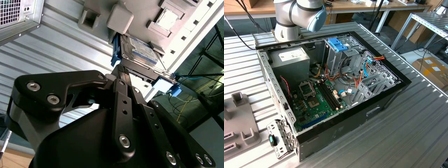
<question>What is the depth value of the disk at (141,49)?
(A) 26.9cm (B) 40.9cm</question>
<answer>(A) 26.9cm</answer>
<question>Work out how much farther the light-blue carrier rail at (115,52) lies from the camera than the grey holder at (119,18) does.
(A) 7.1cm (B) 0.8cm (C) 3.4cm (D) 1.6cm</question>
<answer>(C) 3.4cm</answer>
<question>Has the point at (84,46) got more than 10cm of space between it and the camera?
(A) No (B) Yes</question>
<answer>(B) Yes</answer>
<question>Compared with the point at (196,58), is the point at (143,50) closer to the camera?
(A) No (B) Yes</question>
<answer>(B) Yes</answer>
